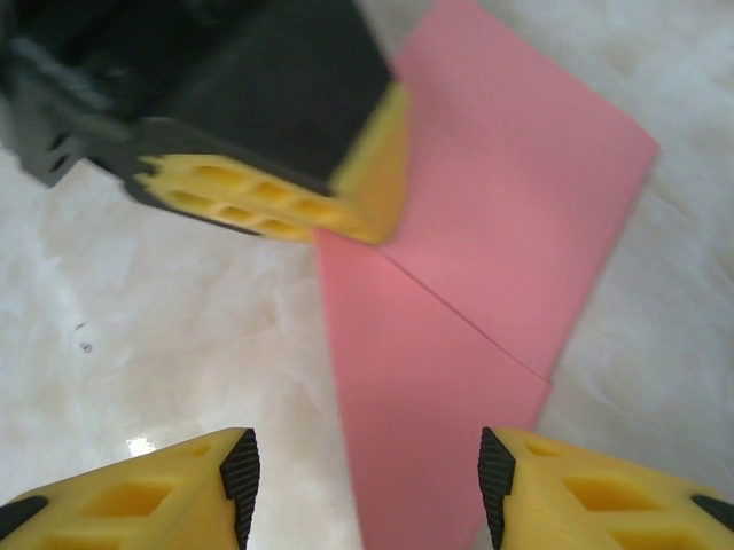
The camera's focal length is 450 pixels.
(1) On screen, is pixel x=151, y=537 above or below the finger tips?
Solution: In the picture, pixel x=151, y=537 is below the finger tips.
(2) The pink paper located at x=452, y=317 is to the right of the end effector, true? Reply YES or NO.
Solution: YES
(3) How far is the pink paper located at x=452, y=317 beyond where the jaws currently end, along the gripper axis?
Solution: The forward distance from the fingertips along the gripper's pointing direction to the pink paper located at x=452, y=317 is 0.064 metres.
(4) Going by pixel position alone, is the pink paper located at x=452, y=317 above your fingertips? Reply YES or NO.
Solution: YES.
